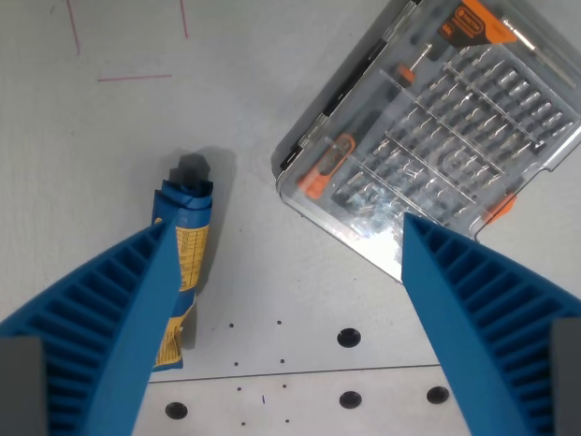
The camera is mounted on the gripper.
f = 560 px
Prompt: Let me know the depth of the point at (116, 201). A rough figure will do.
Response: I'd estimate 38 cm.

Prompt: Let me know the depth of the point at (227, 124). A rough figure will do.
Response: I'd estimate 36 cm.

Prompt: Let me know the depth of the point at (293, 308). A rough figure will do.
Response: I'd estimate 42 cm.

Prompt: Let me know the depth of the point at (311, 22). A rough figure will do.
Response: I'd estimate 33 cm.

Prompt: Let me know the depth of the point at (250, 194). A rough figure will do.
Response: I'd estimate 38 cm.

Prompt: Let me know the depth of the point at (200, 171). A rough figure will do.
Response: I'd estimate 37 cm.

